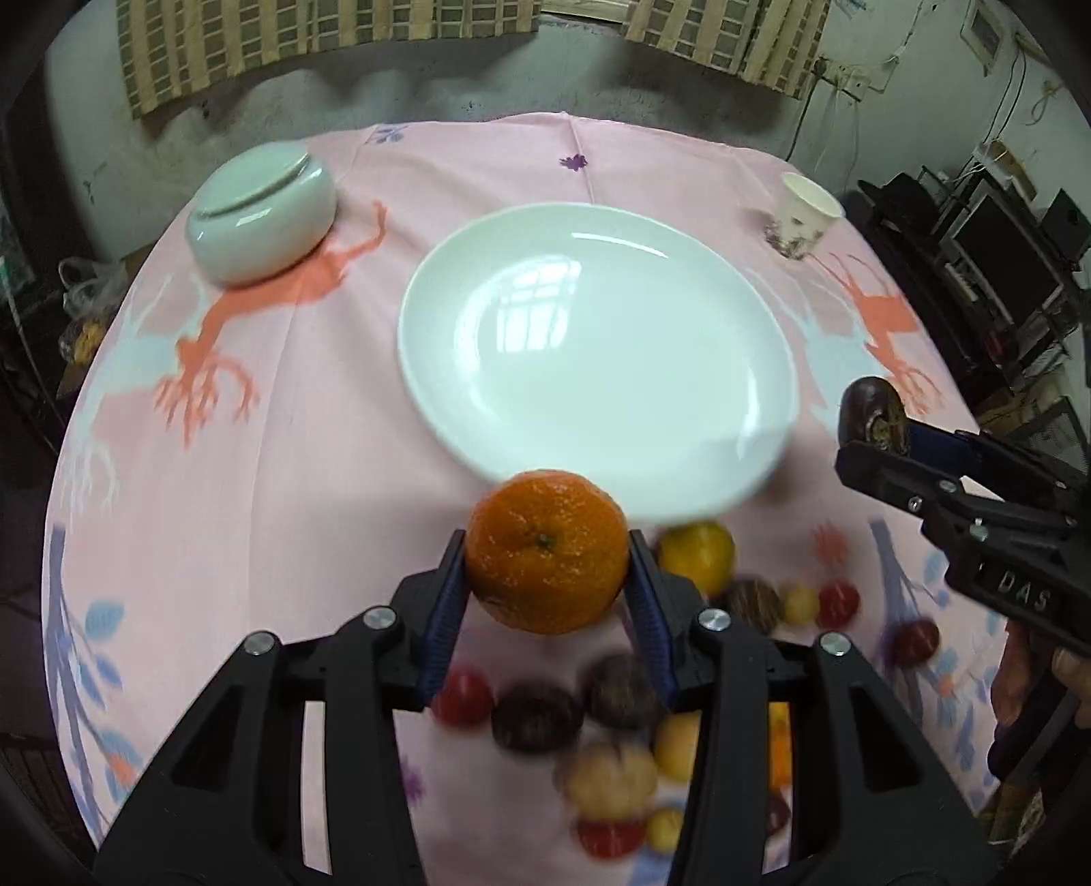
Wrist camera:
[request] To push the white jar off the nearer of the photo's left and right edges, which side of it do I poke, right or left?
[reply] right
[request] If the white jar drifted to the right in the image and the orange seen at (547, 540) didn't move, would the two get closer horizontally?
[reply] yes
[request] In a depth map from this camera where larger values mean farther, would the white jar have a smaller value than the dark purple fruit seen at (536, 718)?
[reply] no
